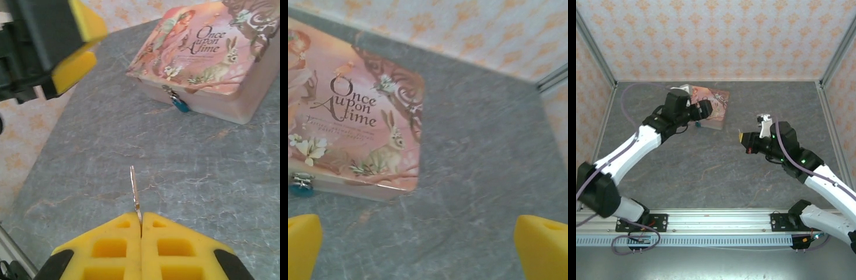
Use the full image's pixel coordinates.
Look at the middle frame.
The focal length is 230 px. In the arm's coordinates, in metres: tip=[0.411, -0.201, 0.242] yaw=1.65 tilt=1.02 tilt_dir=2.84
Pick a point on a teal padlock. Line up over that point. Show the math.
Teal padlock: at (302, 185)
Going straight down, the gripper lands at: (320, 243)
Error right in the picture ≈ -0.036 m
Error up in the picture ≈ 0.053 m
Picture right, in the arm's axes = (cos(yaw), sin(yaw)) = (cos(1.65), sin(1.65)) = (-0.079, 0.997)
Picture up, in the arm's axes = (-sin(yaw), cos(yaw)) = (-0.997, -0.079)
Move = error right * picture right + error up * picture up = -0.036 * (-0.079, 0.997) + 0.053 * (-0.997, -0.079) = (-0.050, -0.040) m
Goal = tip + move = (0.411, -0.201) + (-0.050, -0.040) = (0.361, -0.241) m
Length of the move = sqrt((-0.050)^2 + (-0.040)^2) = 0.064 m
Lined up to begin with (within 0.02 m)? 0.064 >= 0.02, so no
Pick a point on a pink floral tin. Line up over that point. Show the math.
Pink floral tin: at (319, 111)
Going straight down, the gripper lands at: (320, 243)
Error right in the picture ≈ -0.037 m
Error up in the picture ≈ 0.127 m
Picture right, in the arm's axes = (cos(yaw), sin(yaw)) = (cos(1.65), sin(1.65)) = (-0.079, 0.997)
Picture up, in the arm's axes = (-sin(yaw), cos(yaw)) = (-0.997, -0.079)
Move = error right * picture right + error up * picture up = -0.037 * (-0.079, 0.997) + 0.127 * (-0.997, -0.079) = (-0.124, -0.047) m
Goal = tip + move = (0.411, -0.201) + (-0.124, -0.047) = (0.287, -0.248) m
Length of the move = sqrt((-0.124)^2 + (-0.047)^2) = 0.133 m
Lined up to begin with (within 0.02 m)? 0.133 >= 0.02, so no
